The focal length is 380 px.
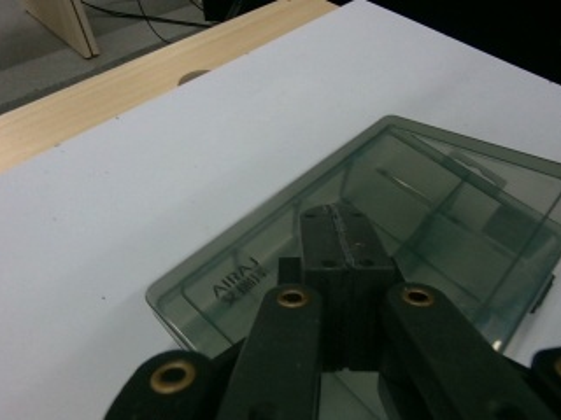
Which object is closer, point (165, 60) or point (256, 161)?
point (256, 161)

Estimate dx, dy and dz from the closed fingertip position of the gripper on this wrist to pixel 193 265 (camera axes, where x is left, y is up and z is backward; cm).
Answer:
(5.9, -2.0, -8.3)

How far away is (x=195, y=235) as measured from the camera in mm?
254

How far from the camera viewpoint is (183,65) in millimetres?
411

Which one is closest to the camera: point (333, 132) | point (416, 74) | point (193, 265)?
point (193, 265)

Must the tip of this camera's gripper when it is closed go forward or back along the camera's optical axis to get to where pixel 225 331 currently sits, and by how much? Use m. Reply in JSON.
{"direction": "forward", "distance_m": 0.068}

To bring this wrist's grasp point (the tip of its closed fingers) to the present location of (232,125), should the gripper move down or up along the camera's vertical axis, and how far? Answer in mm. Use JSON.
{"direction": "up", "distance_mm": 79}

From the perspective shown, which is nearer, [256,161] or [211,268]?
[211,268]

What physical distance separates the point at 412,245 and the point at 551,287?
0.337 ft

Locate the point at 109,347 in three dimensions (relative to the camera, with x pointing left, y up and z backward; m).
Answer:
(0.092, -0.074, -0.209)

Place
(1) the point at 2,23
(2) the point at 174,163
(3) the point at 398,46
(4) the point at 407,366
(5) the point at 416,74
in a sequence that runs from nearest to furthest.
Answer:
1. (4) the point at 407,366
2. (2) the point at 174,163
3. (5) the point at 416,74
4. (3) the point at 398,46
5. (1) the point at 2,23

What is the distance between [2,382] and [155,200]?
130 mm

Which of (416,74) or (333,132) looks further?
(416,74)

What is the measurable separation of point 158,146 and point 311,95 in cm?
14.4

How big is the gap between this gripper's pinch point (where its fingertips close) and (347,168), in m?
0.139

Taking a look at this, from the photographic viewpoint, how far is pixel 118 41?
1.608 meters

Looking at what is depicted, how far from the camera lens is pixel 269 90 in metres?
0.354

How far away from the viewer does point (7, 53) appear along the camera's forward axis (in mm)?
1535

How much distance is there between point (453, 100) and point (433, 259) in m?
0.209

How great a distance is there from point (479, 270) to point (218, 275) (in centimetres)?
14.2

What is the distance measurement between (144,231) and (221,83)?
17.2 centimetres

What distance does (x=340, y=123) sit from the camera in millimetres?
329

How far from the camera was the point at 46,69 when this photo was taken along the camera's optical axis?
148.3cm

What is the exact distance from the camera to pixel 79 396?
194 mm

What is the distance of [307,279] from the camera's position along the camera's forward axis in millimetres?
81

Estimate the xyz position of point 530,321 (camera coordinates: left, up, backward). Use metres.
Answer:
(-0.151, -0.068, -0.221)

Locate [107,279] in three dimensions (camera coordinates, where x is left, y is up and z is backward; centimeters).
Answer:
(10.4, -4.2, -23.4)
